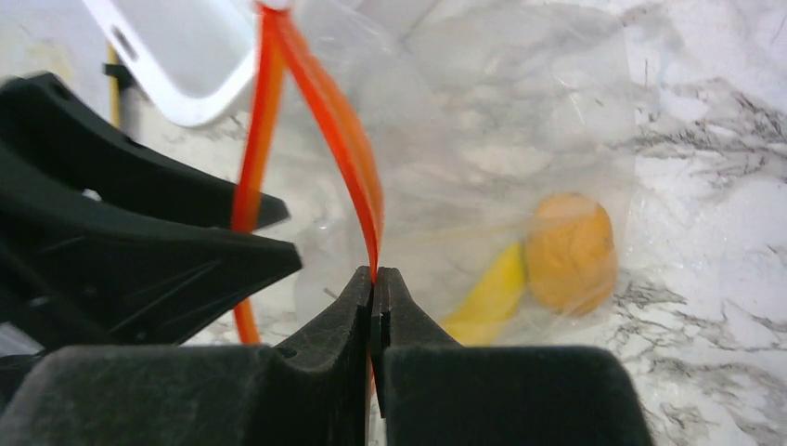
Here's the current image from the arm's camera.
Input: How far is the orange fruit from me, looking through this camera? A rough figure will do. Spell it out.
Output: thirty-two centimetres
Input: What would a ruler say the orange fruit is, lengthwise? A rough figure will do. Spell it out.
Output: ten centimetres
Input: Jaw opening for the orange fruit? A rough figure will do. Spell it out.
Output: seven centimetres
